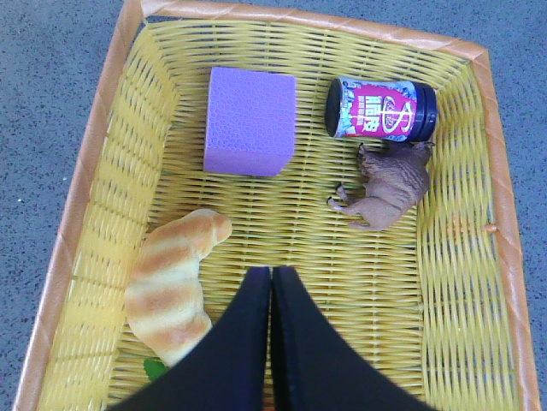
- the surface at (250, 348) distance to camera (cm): 7
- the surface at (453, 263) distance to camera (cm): 31
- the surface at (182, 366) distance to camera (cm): 7
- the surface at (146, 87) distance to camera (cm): 31
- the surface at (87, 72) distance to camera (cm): 35
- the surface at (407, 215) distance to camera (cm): 35
